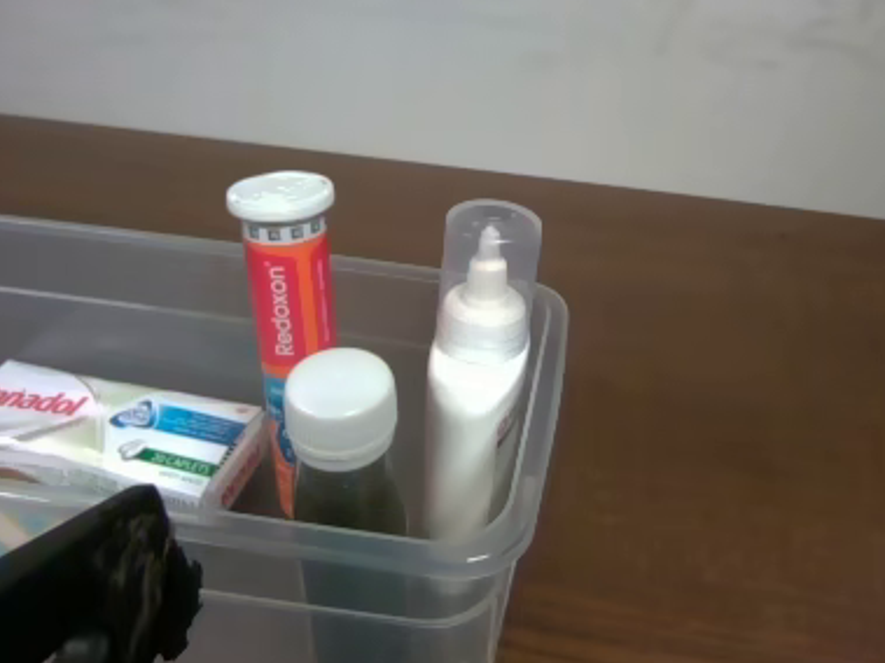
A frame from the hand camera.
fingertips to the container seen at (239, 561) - 7.5 cm left, 7.9 cm down and 6.8 cm forward
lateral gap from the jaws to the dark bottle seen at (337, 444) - 5.3 cm left
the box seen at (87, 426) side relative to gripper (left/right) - left
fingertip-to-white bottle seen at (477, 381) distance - 14.3 cm
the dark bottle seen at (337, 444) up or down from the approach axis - down
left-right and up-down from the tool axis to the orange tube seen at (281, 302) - 8.7 cm left and 5.1 cm down
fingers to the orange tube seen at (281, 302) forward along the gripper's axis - 15.3 cm
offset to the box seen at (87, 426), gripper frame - 17.7 cm left, 11.4 cm down and 16.7 cm forward
